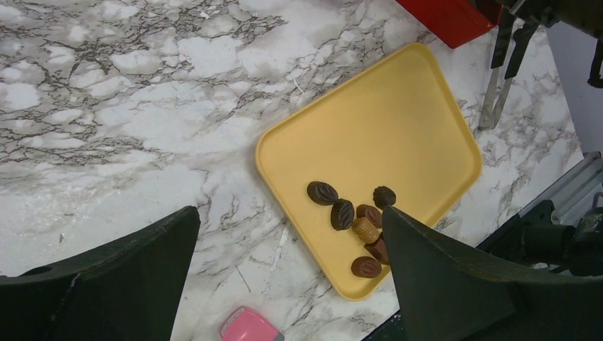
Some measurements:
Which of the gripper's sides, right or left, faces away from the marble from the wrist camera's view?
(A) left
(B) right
B
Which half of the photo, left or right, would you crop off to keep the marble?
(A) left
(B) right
B
